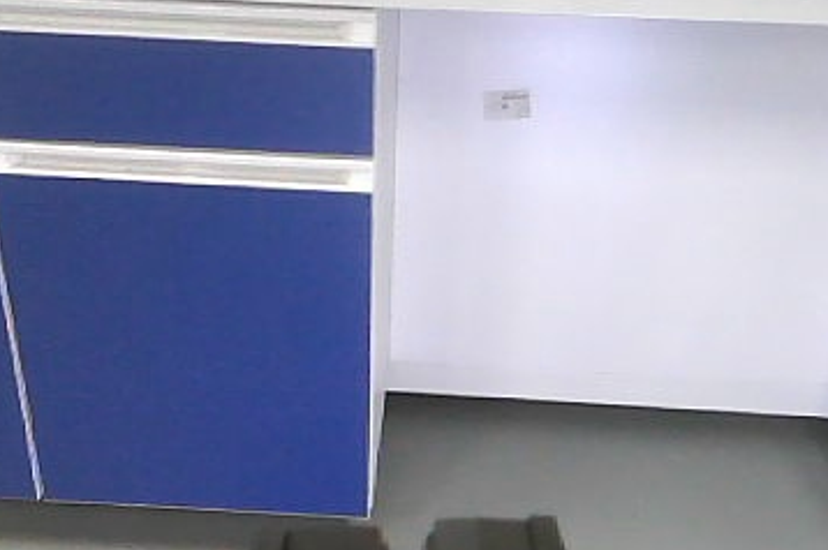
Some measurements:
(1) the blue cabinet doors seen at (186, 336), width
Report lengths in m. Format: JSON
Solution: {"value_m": 0.38}
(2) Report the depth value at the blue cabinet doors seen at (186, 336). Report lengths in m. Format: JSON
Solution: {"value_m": 1.21}
